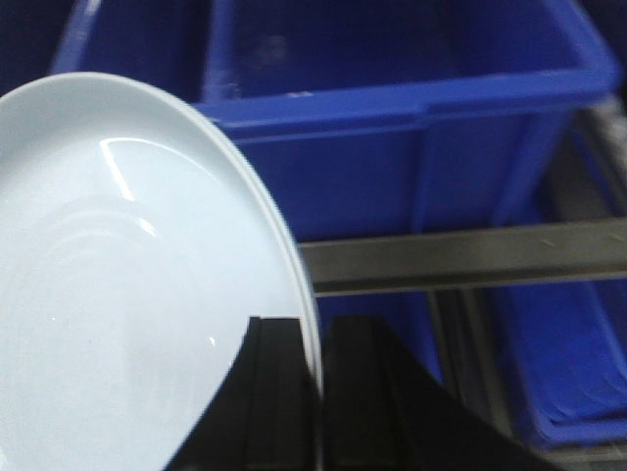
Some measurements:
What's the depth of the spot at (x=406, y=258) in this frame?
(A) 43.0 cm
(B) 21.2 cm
(A)
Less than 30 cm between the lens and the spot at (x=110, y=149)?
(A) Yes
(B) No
(A)
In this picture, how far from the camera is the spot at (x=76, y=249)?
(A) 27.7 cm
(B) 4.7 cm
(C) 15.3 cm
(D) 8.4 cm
(C)
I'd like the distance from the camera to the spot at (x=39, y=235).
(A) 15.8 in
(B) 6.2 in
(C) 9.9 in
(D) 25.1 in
(B)
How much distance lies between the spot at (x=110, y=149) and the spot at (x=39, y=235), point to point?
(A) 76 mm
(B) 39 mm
(B)
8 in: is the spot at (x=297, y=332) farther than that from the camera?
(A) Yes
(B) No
(B)
